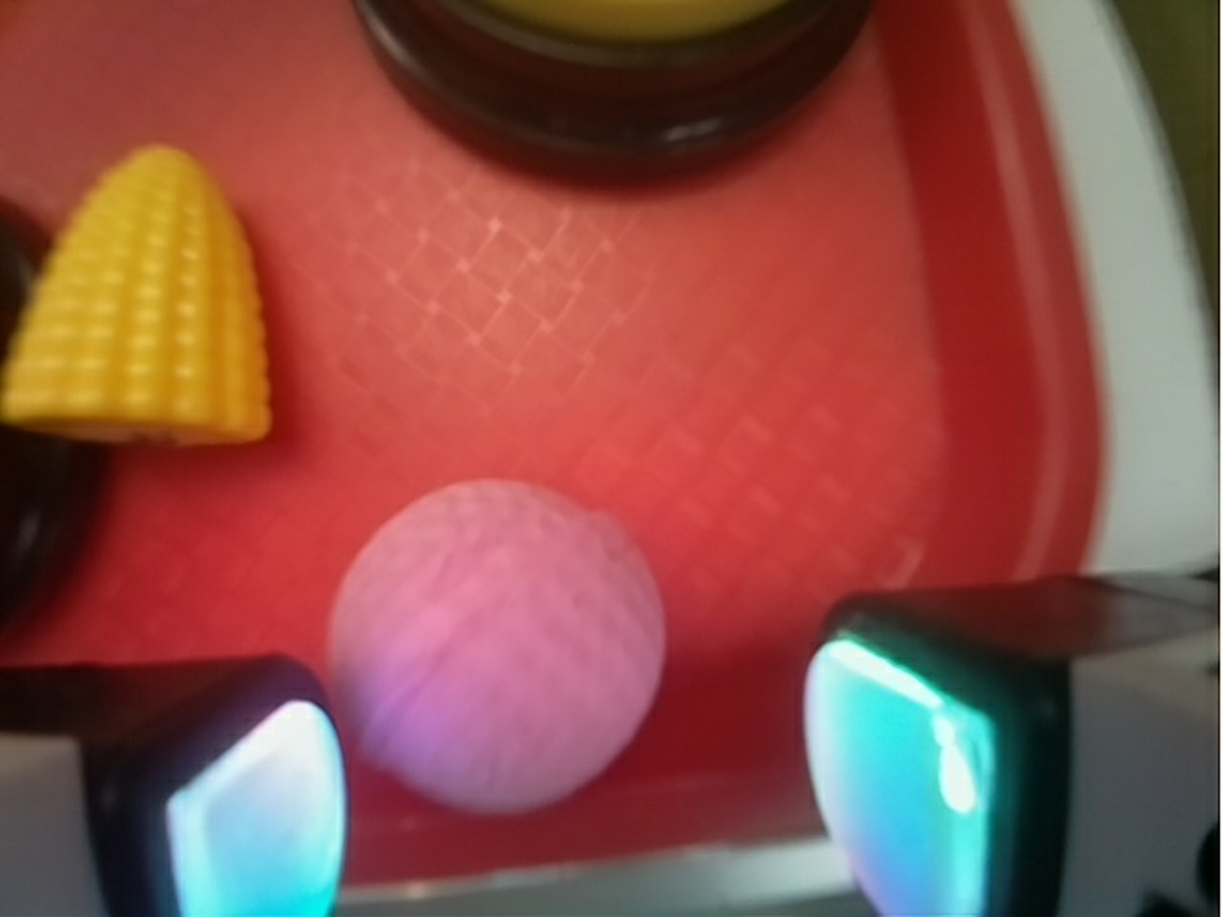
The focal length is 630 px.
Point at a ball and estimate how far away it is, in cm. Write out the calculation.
Location: (499, 625)
Endpoints: (422, 792), (567, 502)
Span in the image = sqrt((567 - 422)**2 + (792 - 502)**2) = 324 px
Real span ~ 3.8 cm
Depth = focal length * real span / span in the image = 630 * 3.8 / 324 = 7.4 cm
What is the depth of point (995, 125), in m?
0.090
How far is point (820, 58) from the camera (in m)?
0.089
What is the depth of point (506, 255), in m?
0.101
